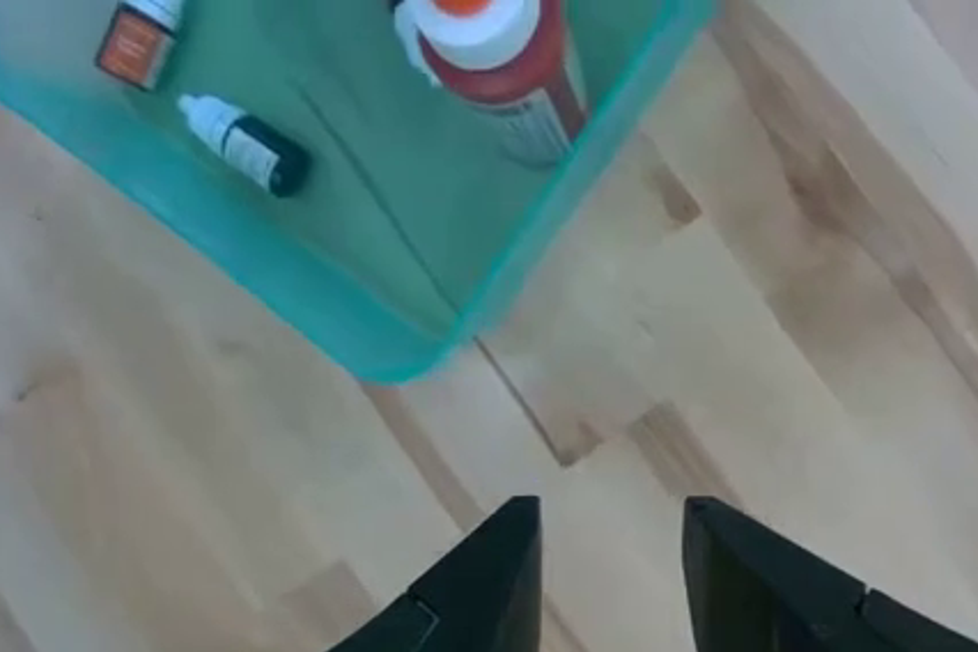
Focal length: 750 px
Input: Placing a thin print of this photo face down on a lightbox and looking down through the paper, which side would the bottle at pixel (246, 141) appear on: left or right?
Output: right
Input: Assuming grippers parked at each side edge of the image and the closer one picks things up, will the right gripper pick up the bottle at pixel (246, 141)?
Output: no
